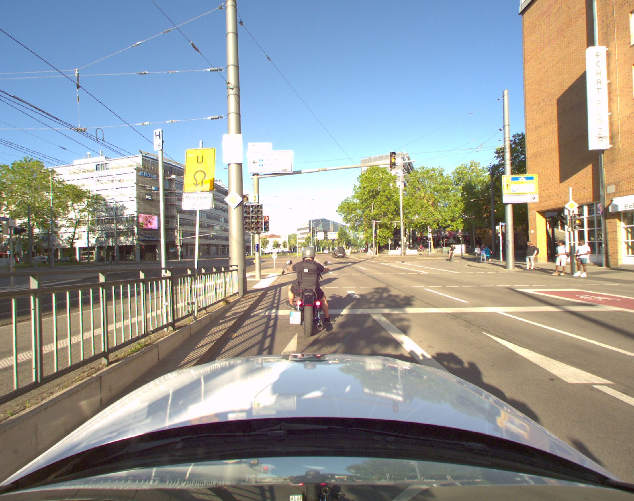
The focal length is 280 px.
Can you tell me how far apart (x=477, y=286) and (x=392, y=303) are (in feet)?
17.7

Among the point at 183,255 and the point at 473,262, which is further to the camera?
the point at 183,255

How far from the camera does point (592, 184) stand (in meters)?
17.9

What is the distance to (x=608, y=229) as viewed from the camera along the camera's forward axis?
16920 millimetres

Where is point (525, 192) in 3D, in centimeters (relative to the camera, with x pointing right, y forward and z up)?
(1328, 1869, 370)

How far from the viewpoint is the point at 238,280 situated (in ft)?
27.7

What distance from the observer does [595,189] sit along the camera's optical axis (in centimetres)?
1767

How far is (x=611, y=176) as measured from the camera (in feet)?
54.8

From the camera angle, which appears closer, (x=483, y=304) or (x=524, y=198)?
(x=483, y=304)

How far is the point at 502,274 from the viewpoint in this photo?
1598 centimetres

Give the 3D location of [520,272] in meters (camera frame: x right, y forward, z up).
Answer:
(12.00, 17.33, -1.26)

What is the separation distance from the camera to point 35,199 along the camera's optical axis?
4623cm

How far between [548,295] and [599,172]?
13929mm

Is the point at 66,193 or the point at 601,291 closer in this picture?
the point at 601,291

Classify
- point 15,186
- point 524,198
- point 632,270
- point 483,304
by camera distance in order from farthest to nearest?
point 15,186, point 524,198, point 632,270, point 483,304

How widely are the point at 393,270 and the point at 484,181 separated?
53.3m

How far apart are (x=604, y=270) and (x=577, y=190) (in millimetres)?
6215

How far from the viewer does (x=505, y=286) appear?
11140 mm

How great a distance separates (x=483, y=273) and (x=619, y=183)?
844 centimetres

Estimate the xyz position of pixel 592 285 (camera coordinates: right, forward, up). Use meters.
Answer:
(10.48, 11.33, -1.32)

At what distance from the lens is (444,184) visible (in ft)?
213

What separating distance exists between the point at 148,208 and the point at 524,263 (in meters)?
72.0

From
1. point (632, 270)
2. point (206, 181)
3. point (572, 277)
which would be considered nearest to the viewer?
point (206, 181)
